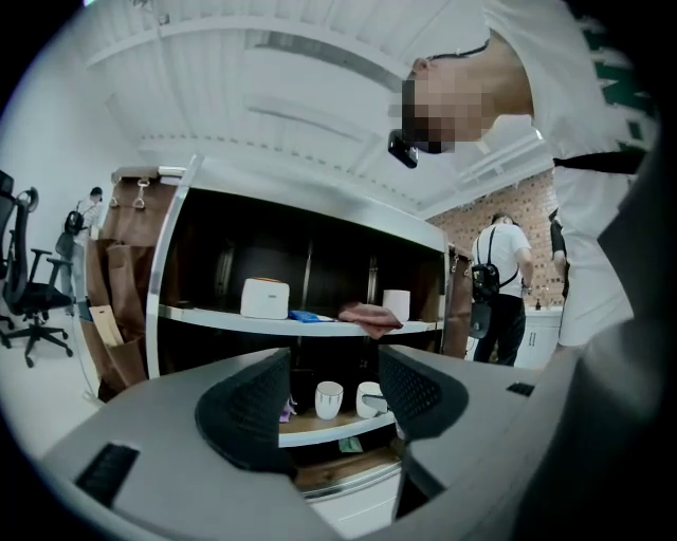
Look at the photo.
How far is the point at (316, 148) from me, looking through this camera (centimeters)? 211.2
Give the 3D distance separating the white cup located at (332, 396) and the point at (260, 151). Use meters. 3.042
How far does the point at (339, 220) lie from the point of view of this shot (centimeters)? 35.6
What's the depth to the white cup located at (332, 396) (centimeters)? 36.5
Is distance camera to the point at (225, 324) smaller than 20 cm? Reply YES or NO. NO.
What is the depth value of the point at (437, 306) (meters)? 0.490
